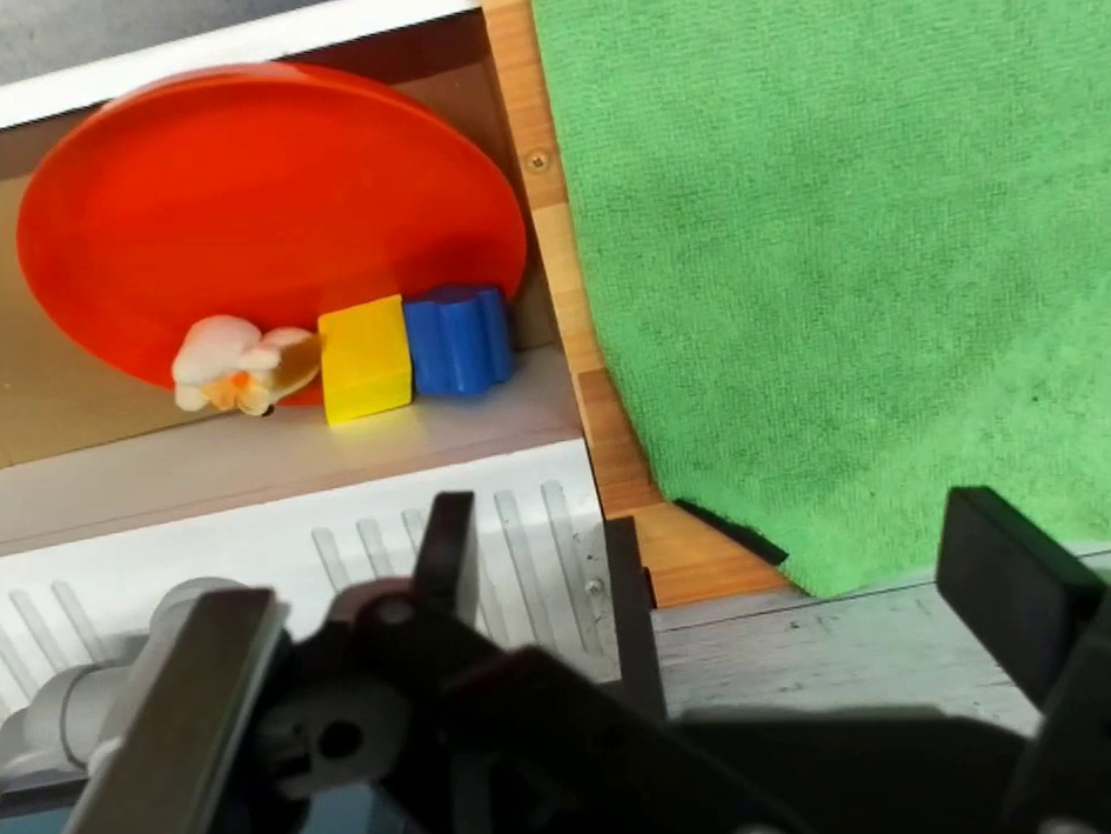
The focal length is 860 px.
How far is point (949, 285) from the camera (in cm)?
32.1
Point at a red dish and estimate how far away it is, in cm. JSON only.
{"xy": [274, 199], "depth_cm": 33.4}
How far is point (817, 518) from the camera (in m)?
0.356
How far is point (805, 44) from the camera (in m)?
0.281
